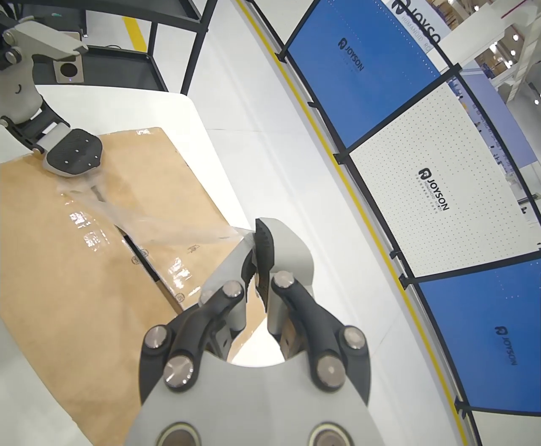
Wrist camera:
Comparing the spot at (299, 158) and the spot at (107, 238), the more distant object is the spot at (299, 158).
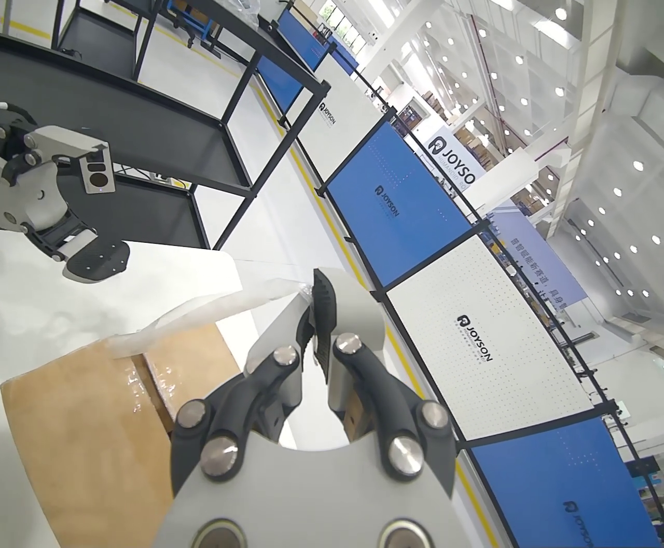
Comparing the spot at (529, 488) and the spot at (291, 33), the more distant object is the spot at (291, 33).
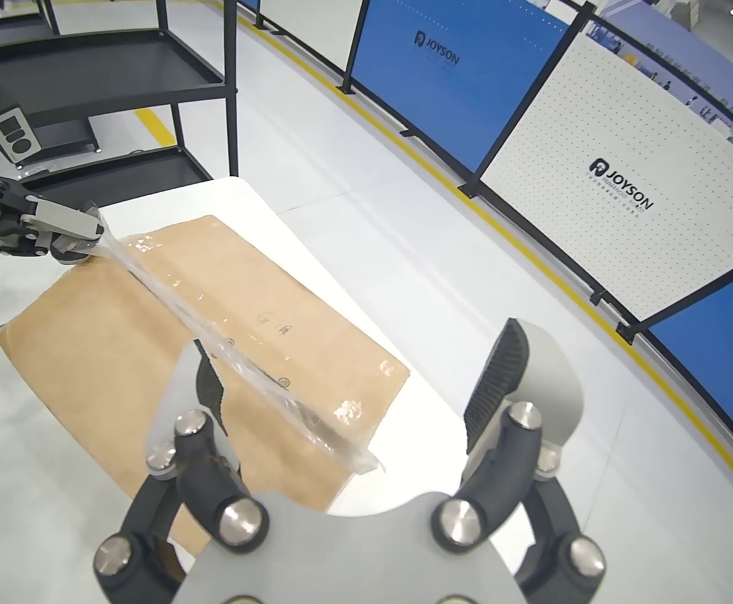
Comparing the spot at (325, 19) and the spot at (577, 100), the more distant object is the spot at (325, 19).
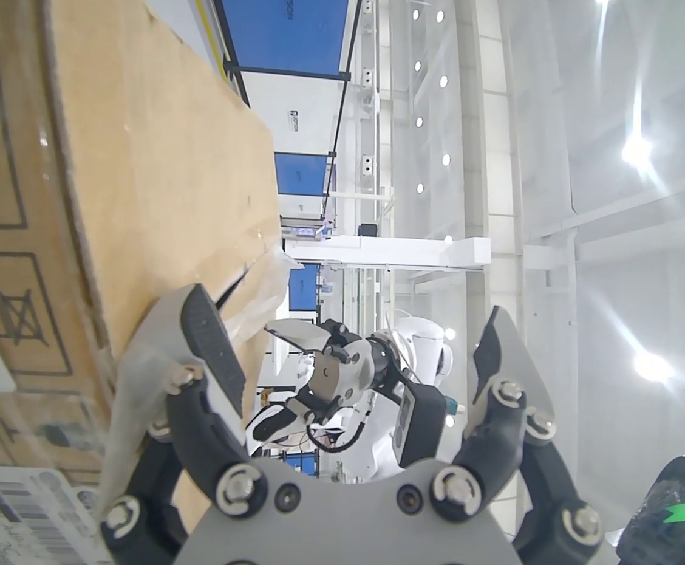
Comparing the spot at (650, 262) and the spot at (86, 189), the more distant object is the spot at (650, 262).
